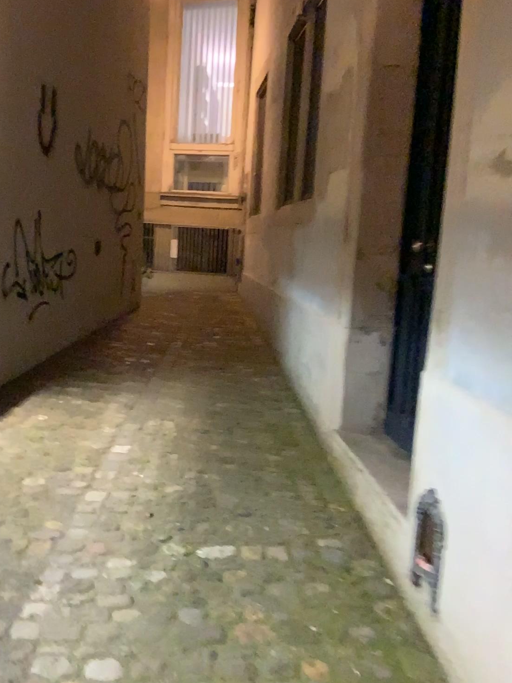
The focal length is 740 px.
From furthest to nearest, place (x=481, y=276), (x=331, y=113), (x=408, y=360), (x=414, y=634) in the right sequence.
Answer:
(x=331, y=113) → (x=408, y=360) → (x=414, y=634) → (x=481, y=276)

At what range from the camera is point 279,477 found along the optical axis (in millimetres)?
3219

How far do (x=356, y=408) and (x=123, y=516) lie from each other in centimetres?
116

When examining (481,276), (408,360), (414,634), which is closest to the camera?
(481,276)

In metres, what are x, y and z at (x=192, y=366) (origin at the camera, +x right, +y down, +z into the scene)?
(-0.43, 0.17, 4.98)

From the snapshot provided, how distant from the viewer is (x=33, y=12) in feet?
13.9

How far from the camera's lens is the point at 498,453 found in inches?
68.5

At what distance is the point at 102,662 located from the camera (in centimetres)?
192

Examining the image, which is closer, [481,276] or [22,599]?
[481,276]

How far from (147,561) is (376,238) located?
1.65 m

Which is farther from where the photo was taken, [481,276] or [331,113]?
[331,113]

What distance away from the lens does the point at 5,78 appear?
3.88 meters

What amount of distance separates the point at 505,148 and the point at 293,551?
1.50 metres

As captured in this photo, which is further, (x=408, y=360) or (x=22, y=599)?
(x=408, y=360)

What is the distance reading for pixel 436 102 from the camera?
311 centimetres

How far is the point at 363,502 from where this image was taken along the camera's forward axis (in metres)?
2.88

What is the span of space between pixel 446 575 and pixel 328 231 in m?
2.39

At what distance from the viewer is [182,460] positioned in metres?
3.35

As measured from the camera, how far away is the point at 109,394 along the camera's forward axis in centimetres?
424

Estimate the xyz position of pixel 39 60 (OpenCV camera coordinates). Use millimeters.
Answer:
(-1290, -1673, 4375)

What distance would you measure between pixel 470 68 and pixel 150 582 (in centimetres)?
179

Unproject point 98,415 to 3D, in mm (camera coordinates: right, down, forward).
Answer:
(-830, 392, 3868)

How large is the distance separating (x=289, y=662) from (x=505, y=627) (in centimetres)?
60
